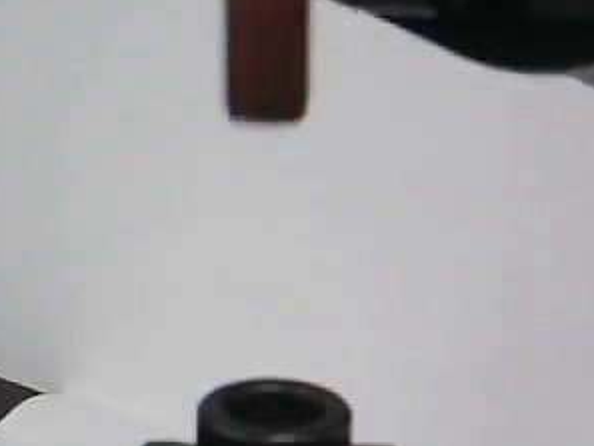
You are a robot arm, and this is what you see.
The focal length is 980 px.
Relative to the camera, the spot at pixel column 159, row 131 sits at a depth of 72.5 cm.
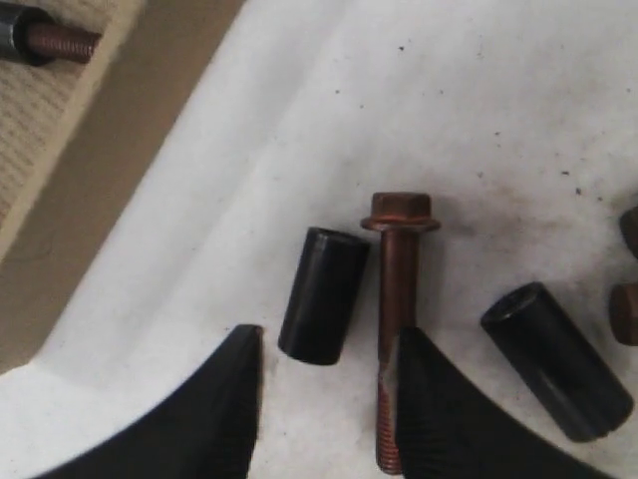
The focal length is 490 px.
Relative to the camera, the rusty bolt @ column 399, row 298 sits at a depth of 12.5 cm.
